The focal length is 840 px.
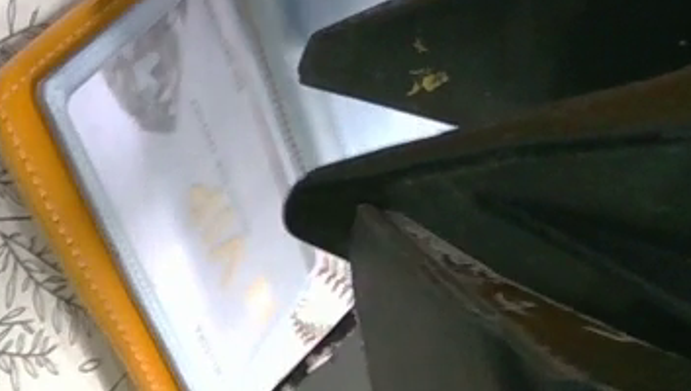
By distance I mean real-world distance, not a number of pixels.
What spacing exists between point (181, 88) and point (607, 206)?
0.276ft

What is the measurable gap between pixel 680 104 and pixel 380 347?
2.22 inches

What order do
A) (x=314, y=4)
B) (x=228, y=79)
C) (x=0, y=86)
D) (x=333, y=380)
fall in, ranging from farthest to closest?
1. (x=333, y=380)
2. (x=314, y=4)
3. (x=228, y=79)
4. (x=0, y=86)

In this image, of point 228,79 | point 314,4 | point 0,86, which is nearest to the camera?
point 0,86

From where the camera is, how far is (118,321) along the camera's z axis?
16.9 cm

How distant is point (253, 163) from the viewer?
19.9 centimetres

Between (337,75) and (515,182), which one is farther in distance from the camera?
(337,75)

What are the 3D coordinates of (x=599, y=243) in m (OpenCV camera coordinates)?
(0.041, 0.007, 0.150)

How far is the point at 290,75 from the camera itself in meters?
0.208

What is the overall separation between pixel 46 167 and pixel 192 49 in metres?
0.044

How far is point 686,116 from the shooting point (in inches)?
5.17

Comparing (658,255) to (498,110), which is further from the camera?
(498,110)

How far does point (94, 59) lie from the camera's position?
0.155 metres

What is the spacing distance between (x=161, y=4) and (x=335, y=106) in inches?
2.69

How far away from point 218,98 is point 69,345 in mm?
62

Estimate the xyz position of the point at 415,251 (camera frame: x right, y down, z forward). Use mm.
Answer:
(9, 7, 121)

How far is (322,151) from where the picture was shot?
0.223 metres

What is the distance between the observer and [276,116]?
8.09 inches

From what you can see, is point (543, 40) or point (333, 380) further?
point (333, 380)

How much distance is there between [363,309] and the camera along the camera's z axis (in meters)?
0.141

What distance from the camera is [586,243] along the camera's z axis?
150 millimetres

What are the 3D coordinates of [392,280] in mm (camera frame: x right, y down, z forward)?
(6, 12, 122)
